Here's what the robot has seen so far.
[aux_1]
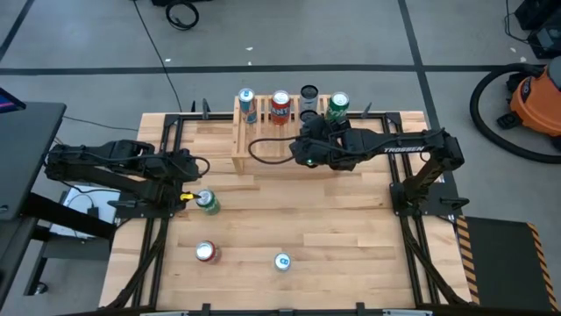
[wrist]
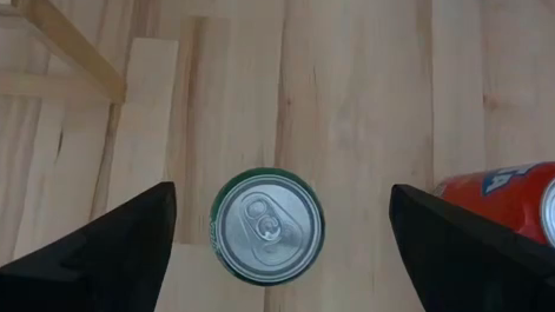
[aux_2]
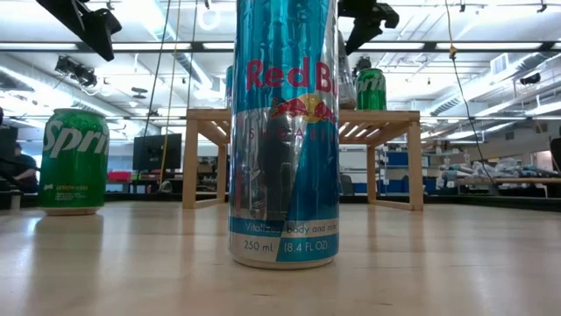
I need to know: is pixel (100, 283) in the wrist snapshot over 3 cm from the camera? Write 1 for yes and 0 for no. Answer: 1
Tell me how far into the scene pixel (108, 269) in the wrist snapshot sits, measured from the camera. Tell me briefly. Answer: Estimated at 6.5 cm.
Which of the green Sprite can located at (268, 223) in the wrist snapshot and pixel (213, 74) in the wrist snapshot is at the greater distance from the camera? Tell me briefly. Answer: Probably pixel (213, 74) in the wrist snapshot.
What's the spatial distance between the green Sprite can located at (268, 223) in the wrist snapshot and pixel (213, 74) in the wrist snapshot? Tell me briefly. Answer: ~18.0 cm
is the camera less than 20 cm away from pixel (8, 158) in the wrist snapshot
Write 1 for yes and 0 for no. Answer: 0
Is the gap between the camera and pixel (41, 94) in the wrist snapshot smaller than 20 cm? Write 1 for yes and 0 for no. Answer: 0
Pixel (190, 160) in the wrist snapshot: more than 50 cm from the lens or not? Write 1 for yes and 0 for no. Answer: 0
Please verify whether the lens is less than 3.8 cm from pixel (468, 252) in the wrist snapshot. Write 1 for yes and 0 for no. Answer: 0
